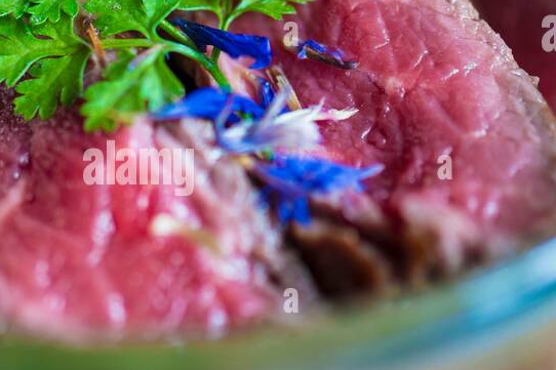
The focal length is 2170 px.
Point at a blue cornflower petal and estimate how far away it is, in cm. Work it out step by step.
Pixel: (308, 182)
Edge pixels: (266, 187), (381, 171)
Size in pixels = √((381 − 266)² + (187 − 171)²) = 116 px
True size ≈ 1.2 cm
Depth = focal length × true size ÷ size in pixels = 2170 × 1.2 ÷ 116 = 22.4 cm
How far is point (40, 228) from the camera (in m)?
0.230
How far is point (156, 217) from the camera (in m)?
0.227
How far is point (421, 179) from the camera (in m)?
0.233
